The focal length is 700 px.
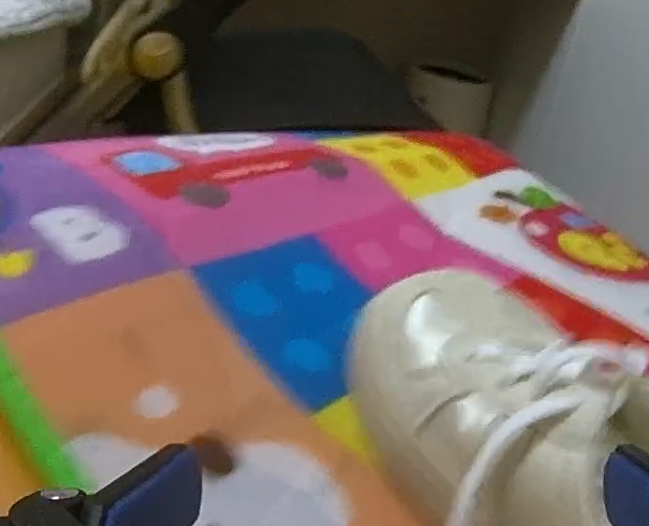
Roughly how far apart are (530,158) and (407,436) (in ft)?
4.387

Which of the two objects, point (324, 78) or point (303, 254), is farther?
point (324, 78)

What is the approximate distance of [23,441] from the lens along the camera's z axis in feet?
0.790

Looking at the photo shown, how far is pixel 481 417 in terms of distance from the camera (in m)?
0.224

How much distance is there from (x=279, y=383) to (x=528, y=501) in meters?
0.142

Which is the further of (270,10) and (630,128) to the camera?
(270,10)

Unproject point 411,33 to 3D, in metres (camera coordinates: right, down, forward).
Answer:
(0.209, -0.581, 1.692)

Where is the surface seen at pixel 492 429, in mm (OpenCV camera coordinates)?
(53, 53, 212)

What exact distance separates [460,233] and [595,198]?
821mm

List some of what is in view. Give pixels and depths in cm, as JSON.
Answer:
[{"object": "colourful play mat", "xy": [249, 265], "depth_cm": 36.3}, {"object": "black office chair", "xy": [295, 69], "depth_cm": 103.8}]

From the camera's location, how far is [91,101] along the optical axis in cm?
81.1

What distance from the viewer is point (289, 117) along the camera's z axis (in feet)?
2.919

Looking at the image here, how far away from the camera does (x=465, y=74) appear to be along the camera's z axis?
175.1cm

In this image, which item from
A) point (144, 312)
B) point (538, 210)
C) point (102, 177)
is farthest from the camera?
point (538, 210)

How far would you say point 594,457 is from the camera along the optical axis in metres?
0.188

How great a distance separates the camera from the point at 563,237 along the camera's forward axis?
484mm

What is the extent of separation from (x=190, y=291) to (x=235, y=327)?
2.9 cm

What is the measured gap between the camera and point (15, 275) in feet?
0.986
